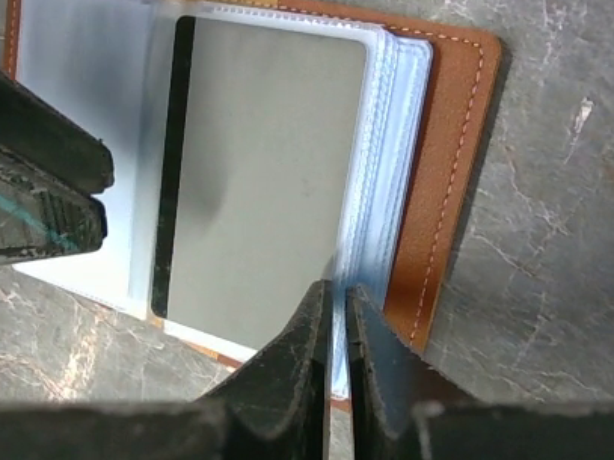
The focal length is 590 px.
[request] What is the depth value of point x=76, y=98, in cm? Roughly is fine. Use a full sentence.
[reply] The range from the camera to point x=76, y=98 is 19 cm.
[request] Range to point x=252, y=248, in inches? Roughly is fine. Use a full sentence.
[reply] The estimated depth of point x=252, y=248 from the camera is 6 in.
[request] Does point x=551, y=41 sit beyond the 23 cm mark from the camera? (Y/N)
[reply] N
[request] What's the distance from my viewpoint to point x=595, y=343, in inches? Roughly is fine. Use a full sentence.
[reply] Point x=595, y=343 lies at roughly 5 in from the camera.
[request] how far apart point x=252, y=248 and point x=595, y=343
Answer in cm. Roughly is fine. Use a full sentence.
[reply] Going straight from point x=252, y=248 to point x=595, y=343 covers 9 cm.
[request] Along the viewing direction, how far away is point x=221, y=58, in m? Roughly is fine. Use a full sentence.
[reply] Relative to the camera, point x=221, y=58 sits at a depth of 0.16 m.
